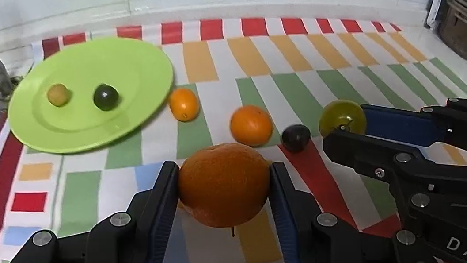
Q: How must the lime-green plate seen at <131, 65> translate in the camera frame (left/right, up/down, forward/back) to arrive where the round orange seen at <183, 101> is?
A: Right by 8.1 centimeters, down by 4.7 centimeters and back by 7.4 centimeters
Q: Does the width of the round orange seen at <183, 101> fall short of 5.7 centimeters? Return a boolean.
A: True
